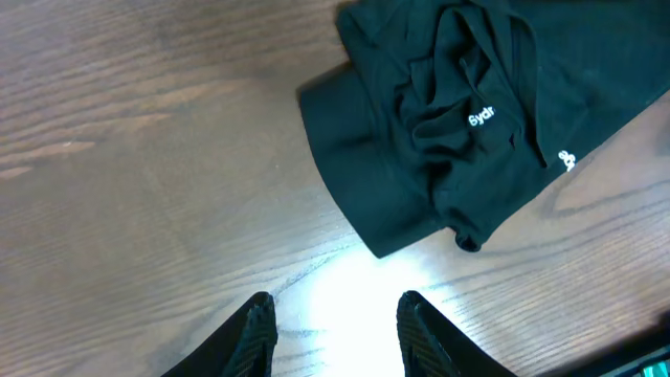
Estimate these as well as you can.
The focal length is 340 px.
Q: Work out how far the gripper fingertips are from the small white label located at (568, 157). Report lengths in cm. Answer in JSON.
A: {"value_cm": 32.9}
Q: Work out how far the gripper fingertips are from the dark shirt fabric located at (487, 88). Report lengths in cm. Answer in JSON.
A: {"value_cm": 26.7}
